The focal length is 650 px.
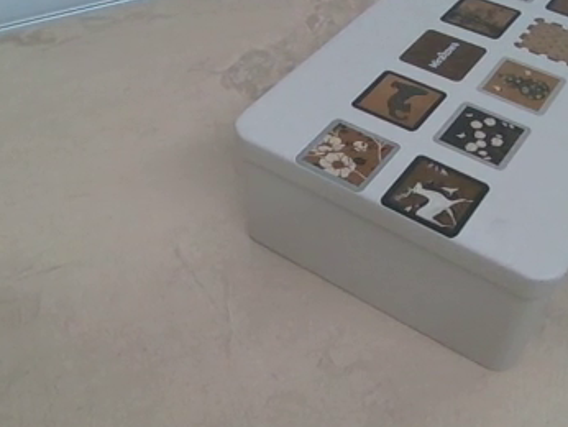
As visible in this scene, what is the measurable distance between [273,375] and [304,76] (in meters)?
0.16

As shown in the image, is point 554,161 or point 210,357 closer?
point 554,161

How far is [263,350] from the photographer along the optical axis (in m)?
0.34

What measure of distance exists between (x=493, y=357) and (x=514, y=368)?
0.063 ft

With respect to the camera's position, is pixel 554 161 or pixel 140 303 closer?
pixel 554 161

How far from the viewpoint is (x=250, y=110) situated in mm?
340

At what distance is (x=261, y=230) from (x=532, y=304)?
0.16 metres

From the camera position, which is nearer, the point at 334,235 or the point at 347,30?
the point at 334,235

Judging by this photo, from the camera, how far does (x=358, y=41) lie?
37.8cm

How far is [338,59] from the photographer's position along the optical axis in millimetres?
366

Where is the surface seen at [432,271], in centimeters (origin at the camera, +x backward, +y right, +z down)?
(-30.1, 7.0, 2.8)

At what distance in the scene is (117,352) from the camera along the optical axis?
34.0cm

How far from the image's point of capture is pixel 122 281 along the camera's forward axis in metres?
0.37

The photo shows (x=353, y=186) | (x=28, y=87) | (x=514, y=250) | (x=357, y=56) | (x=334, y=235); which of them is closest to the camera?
(x=514, y=250)

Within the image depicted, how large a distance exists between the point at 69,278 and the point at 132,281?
36mm

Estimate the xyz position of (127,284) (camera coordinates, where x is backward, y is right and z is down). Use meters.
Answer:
(-0.370, -0.089, 0.041)

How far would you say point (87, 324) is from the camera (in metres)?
0.35

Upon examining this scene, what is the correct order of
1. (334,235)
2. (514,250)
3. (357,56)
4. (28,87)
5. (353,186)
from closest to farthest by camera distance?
(514,250) → (353,186) → (334,235) → (357,56) → (28,87)

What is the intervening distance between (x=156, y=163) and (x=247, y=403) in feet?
0.61

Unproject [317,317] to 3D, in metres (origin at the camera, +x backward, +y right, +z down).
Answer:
(-0.351, 0.019, 0.057)

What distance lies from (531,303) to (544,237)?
0.097ft

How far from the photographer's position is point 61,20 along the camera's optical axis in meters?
0.56

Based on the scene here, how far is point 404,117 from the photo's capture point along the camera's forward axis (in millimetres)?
331
